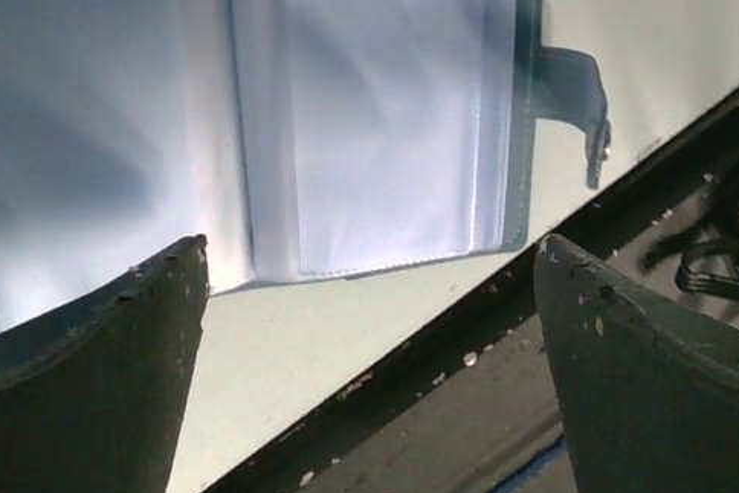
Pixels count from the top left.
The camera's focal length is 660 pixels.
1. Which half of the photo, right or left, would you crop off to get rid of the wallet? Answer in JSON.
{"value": "left"}
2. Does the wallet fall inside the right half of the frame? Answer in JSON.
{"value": "no"}
